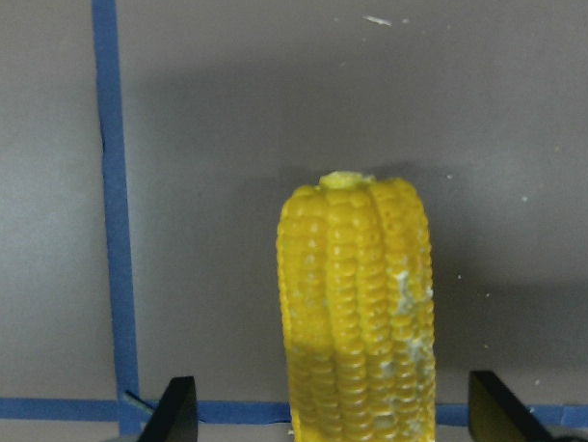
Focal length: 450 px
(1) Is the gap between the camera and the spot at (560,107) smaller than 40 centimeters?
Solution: yep
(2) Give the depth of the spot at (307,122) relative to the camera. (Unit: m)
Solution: 0.174 meters
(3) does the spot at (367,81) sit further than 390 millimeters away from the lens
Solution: nope
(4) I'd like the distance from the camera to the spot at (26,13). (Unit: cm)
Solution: 17.6 centimeters
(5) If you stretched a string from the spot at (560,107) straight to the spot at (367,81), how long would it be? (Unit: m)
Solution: 0.073 meters
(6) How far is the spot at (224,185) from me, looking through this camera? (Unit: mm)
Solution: 178 millimeters
